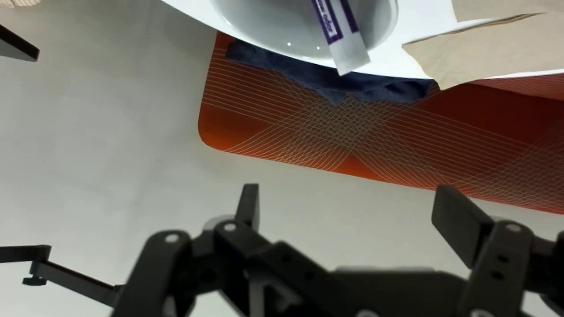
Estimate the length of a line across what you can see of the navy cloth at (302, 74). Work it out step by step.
Physical span ≈ 57.5 cm
Edge pixels: (229, 60), (420, 99)
Span in the image = √((420 - 229)² + (99 - 60)²) = 195 px
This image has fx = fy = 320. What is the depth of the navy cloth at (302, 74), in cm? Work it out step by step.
Depth = focal length × physical span / span in the image = 320 × 57.5 / 195 = 94.4 cm
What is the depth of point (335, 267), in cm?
117.9
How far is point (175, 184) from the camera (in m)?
1.134
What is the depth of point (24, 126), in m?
1.108
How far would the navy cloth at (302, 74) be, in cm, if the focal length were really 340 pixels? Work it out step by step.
Depth = focal length × physical span / span in the image = 340 × 57.5 / 195 = 100.3 cm
